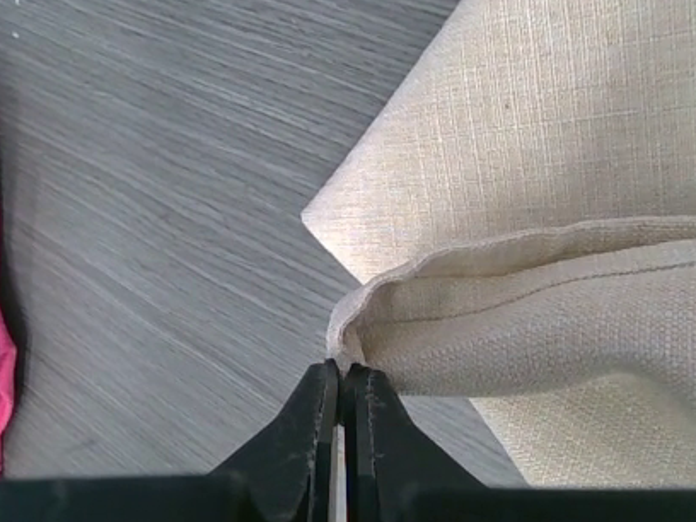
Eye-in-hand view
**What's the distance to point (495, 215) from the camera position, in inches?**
Depth: 6.9 inches.

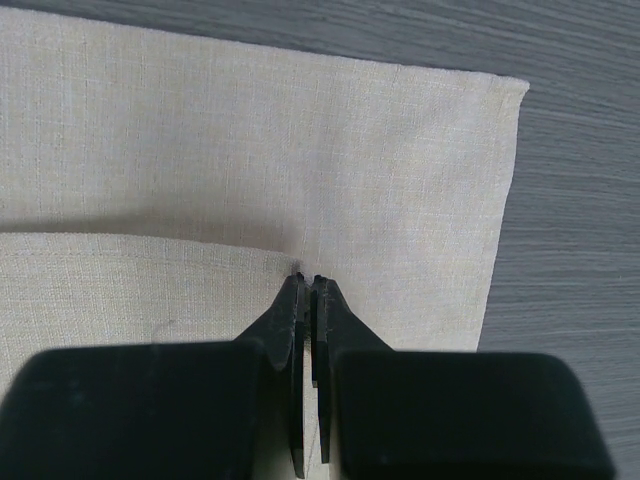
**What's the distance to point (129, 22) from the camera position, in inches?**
Depth: 5.7 inches.

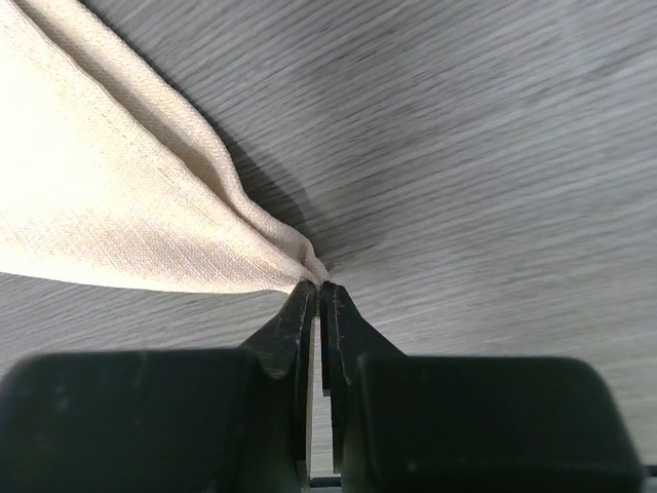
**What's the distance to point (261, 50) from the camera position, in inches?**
Depth: 4.7 inches.

